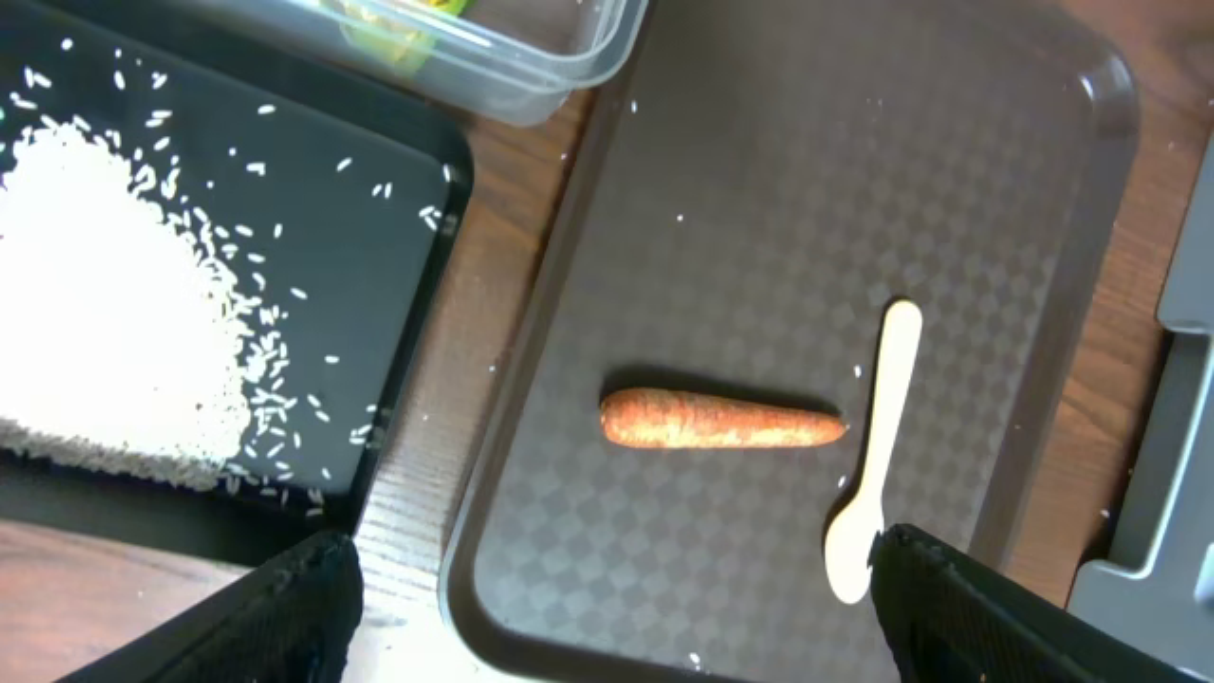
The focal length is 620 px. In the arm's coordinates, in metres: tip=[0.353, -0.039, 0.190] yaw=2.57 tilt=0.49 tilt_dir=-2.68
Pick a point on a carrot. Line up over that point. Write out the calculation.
Carrot: at (655, 418)
Going straight down, the gripper lands at: (496, 397)
Gap right in the image: about 0.071 m
Gap up in the image: about -0.008 m
Image right, in the arm's axes = (cos(yaw), sin(yaw)) = (cos(2.57), sin(2.57)) = (-0.841, 0.541)
Image up, in the arm's axes = (-sin(yaw), cos(yaw)) = (-0.541, -0.841)
Move = gap right * image right + gap up * image up = 0.071 * (-0.841, 0.541) + (-0.008) * (-0.541, -0.841) = (-0.055, 0.045) m
Target = tip + move = (0.353, -0.039) + (-0.055, 0.045) = (0.298, 0.006) m
Length of the move = sqrt((-0.055)^2 + 0.045^2) = 0.071 m
Lined up already (within 0.02 m)? 0.071 >= 0.02, so no
